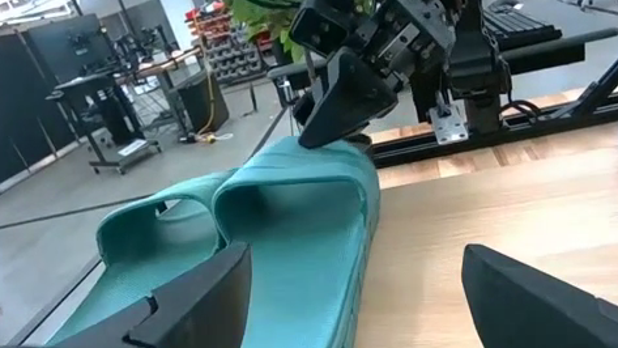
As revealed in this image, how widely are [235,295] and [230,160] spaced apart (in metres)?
3.52

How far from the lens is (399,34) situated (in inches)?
11.70

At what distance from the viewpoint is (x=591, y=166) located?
0.29 m

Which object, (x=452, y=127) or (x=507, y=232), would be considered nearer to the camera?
(x=507, y=232)

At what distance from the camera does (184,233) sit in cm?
31.8

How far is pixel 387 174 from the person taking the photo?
2.308 feet

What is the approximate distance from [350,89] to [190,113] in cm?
427.7

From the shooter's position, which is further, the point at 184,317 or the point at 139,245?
the point at 139,245

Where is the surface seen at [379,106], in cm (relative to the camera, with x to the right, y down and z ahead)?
(5.5, -5.2, 32.7)

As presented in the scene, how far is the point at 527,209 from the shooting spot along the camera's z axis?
0.27m

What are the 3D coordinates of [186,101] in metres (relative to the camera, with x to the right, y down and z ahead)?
(-1.240, -0.731, 4.337)

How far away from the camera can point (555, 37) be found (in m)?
0.88

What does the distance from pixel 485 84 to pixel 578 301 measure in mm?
623

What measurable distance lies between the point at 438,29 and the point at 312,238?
0.538 feet

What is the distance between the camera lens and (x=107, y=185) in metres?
3.87

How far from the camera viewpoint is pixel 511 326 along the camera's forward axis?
82 millimetres

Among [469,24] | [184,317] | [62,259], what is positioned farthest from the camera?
[62,259]

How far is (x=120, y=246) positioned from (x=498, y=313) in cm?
27.8

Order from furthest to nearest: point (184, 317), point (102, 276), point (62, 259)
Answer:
point (62, 259) → point (102, 276) → point (184, 317)

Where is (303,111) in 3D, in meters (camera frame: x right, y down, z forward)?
(-0.005, -0.059, 0.408)

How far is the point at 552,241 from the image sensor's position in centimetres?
23.3

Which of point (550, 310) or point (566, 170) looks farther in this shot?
point (566, 170)

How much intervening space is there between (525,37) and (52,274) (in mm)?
2802
